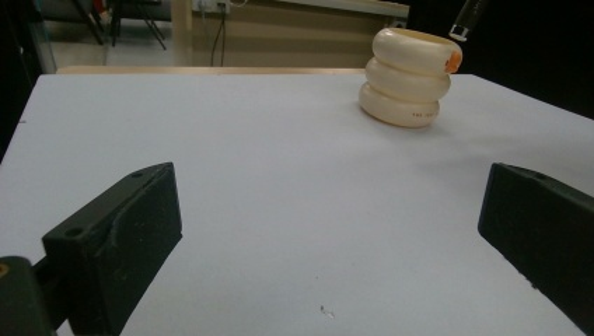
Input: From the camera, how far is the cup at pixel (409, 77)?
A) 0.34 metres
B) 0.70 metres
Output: A)
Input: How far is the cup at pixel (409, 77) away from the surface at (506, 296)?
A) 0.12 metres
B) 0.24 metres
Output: B)
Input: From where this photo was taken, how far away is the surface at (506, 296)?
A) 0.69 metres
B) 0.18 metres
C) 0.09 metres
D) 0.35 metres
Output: B)
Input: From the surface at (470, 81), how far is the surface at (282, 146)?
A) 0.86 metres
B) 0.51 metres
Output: B)
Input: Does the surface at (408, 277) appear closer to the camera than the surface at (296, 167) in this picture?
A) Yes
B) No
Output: A)
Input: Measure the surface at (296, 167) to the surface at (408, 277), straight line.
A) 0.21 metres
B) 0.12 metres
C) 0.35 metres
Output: B)
